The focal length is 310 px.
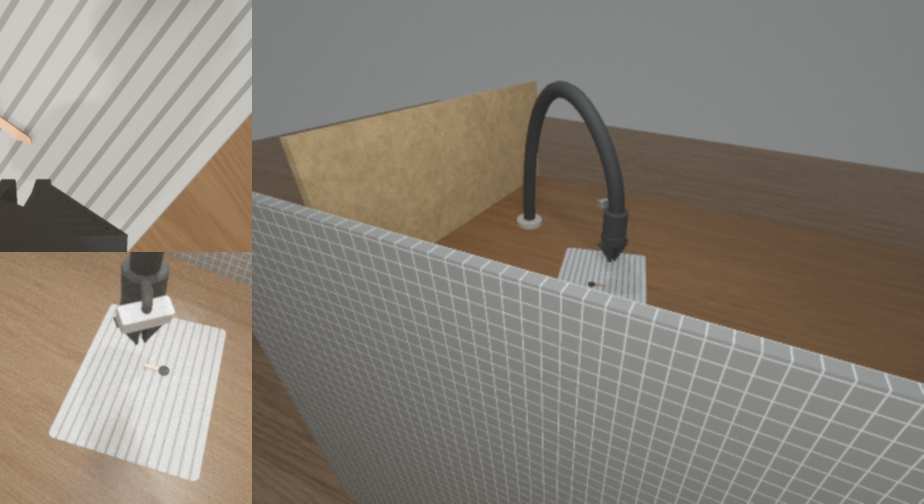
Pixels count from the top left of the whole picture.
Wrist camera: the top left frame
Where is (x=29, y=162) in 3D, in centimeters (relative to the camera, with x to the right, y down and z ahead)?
(-7.0, 2.6, 21.8)

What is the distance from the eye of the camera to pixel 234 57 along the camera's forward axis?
216 millimetres

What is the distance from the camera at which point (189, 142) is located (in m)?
0.230

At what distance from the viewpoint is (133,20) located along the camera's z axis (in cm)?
20.1

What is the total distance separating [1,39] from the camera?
19.2cm

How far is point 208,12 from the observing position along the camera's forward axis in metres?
0.206

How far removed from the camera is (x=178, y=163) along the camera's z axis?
0.766ft

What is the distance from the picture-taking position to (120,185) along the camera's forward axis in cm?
23.3

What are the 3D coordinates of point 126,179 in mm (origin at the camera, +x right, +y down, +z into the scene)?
(0, 40, 232)

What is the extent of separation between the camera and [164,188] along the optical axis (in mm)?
238

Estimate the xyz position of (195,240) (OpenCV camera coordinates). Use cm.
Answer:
(5.5, 9.1, 25.5)

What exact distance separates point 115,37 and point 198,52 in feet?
0.184

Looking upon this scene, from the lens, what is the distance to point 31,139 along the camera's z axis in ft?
0.696

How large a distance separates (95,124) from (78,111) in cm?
1.5
